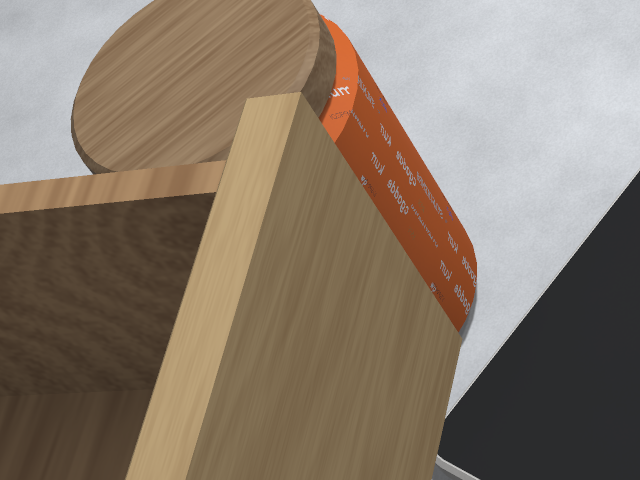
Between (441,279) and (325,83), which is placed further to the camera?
(441,279)

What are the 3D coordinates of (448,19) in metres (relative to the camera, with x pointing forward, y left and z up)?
(0.681, -0.044, 0.076)

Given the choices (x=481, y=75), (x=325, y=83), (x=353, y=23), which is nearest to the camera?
(x=325, y=83)

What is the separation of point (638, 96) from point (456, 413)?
0.126 meters

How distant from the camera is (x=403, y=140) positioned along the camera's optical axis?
561 mm

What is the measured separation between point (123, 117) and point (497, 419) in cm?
13.5

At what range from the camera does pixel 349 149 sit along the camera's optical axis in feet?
1.736

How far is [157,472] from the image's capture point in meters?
0.329

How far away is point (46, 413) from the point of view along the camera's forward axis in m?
0.470

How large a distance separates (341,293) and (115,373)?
0.094 m

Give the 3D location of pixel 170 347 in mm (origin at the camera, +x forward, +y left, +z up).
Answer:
(345, 26, -19)

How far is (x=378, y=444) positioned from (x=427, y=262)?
0.181 meters

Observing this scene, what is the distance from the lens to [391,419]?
15.61 inches

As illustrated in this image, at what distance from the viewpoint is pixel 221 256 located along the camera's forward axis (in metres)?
0.353

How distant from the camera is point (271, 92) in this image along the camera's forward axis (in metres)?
0.515

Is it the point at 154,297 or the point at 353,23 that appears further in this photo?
the point at 353,23

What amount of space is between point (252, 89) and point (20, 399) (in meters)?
0.104

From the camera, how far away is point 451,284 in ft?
1.900

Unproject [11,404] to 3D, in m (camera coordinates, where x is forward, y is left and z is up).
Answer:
(0.477, 0.074, -0.040)

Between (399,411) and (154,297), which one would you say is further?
(154,297)

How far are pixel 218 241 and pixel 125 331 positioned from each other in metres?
0.090

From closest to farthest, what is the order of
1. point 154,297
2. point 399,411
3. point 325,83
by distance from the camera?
1. point 399,411
2. point 154,297
3. point 325,83

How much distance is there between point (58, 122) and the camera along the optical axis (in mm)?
738
